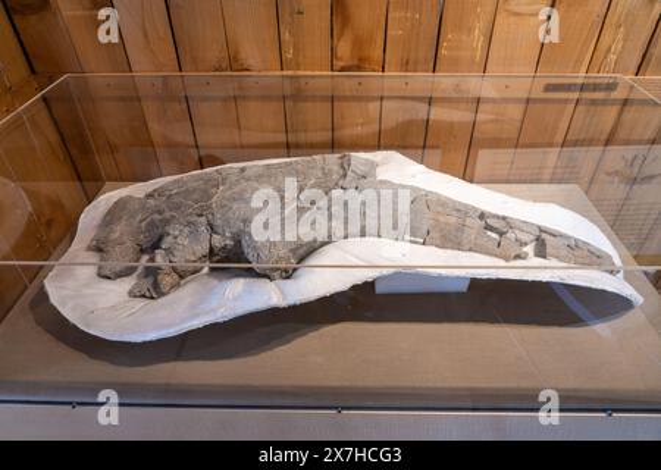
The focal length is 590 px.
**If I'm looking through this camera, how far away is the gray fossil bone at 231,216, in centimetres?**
Estimated at 127.7 cm.

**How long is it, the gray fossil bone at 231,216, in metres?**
Looks like 1.150 m.

